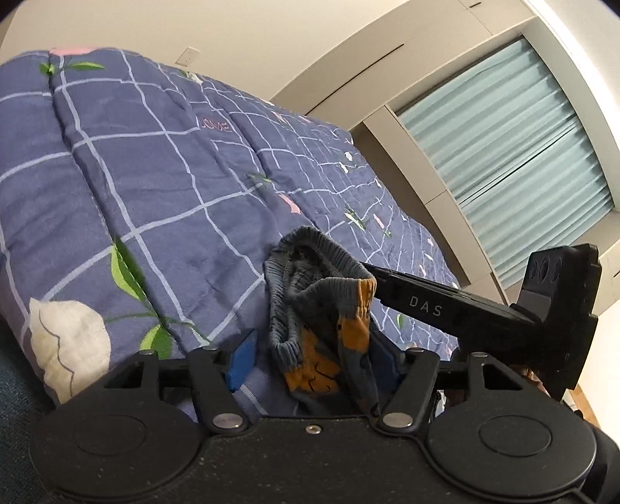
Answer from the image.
whats closer to the camera point 500,217 or the checked quilt at pixel 155,175
Answer:
The checked quilt at pixel 155,175.
Estimate depth: point 467,236. Roughly is fine.
Answer:
1.8 meters.
I need to know: is the pants at pixel 322,310 over 0.38 meters from the camera? Write 1 for yes and 0 for no.
Answer:
0
